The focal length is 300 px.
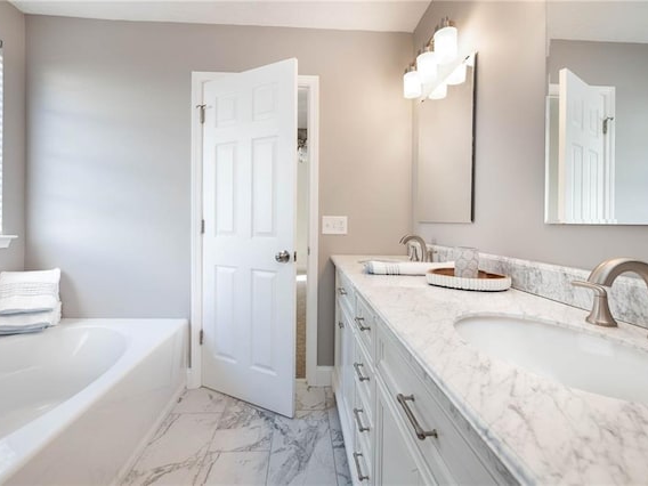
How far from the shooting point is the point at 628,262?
0.59 m

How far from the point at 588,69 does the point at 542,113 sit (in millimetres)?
175

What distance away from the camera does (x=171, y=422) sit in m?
1.61

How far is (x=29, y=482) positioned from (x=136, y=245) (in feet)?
4.64

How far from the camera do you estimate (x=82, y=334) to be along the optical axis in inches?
70.8

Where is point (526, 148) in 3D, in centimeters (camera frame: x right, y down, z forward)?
(72, -34, 108)

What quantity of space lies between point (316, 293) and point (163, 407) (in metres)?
1.10

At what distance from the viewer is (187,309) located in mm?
1998

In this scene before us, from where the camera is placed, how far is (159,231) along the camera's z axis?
1978 mm

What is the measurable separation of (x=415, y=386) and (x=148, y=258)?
1969 millimetres

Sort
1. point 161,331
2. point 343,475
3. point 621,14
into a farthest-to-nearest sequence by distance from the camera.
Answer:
point 161,331 > point 343,475 > point 621,14

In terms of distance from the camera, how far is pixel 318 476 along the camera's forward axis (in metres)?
1.28

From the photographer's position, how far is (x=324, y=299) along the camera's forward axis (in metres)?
2.04

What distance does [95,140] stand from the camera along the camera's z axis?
6.33ft

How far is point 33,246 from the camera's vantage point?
191cm

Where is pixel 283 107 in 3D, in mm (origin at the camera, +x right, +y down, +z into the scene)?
(-230, -758, 1651)

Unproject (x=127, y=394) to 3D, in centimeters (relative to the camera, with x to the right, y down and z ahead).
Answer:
(-89, 68, 131)

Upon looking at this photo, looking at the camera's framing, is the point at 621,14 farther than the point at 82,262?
No

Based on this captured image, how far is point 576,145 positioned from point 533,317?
524mm

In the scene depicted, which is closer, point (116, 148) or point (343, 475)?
point (343, 475)

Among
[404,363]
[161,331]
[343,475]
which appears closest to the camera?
[404,363]

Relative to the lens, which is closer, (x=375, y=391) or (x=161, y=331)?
(x=375, y=391)

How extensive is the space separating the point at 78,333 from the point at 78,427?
1063mm
